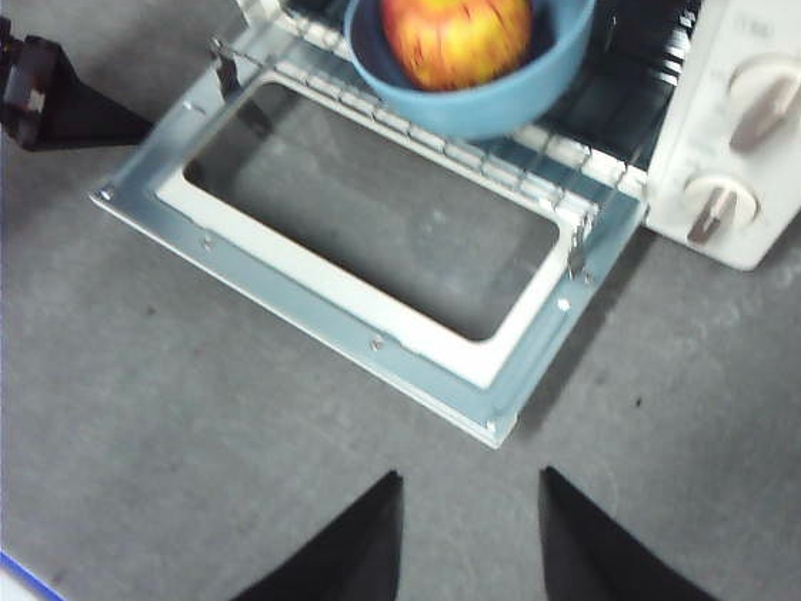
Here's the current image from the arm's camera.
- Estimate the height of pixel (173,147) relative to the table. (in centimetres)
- 3.5 centimeters.
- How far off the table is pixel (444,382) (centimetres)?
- 3.9 centimeters.
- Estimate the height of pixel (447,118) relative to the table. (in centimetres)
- 12.3 centimeters.
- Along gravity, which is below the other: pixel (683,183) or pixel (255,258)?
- Pixel (255,258).
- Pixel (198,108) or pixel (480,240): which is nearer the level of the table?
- Pixel (480,240).
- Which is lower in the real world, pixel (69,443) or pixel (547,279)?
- Pixel (69,443).
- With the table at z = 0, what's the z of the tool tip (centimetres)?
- 23.6 centimeters.
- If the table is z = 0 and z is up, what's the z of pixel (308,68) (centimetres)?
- 3.9 centimeters.
